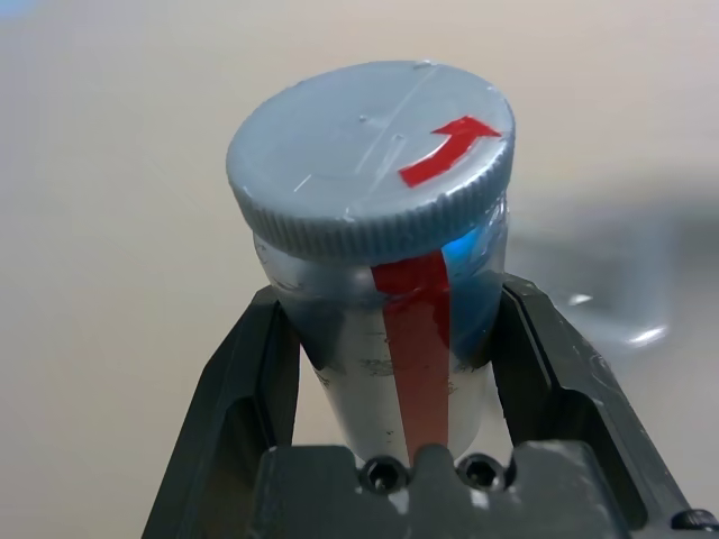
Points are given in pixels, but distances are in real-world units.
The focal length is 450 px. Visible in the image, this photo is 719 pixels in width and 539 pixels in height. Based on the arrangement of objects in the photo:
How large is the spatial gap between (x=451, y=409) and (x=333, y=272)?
5.4cm

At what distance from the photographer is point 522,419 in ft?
0.30

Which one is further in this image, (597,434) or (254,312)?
(254,312)

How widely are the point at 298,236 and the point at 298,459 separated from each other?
0.114 feet

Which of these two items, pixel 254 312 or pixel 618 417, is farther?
pixel 254 312

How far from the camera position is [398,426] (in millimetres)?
113

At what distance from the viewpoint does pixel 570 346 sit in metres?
0.09

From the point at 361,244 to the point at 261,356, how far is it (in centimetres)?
3.4

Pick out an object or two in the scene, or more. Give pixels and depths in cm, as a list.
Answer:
- grey cap (371, 147): 7.8 cm

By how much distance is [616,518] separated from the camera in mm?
54

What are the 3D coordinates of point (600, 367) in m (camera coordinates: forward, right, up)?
(0.081, 0.045, -0.018)

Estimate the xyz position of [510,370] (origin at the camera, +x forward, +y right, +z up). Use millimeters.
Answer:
(99, 34, -22)

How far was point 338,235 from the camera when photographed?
0.235ft

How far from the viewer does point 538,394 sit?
8.4cm

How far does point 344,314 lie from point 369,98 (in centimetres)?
4.4

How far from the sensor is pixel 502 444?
0.20 m

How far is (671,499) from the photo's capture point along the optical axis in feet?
0.20
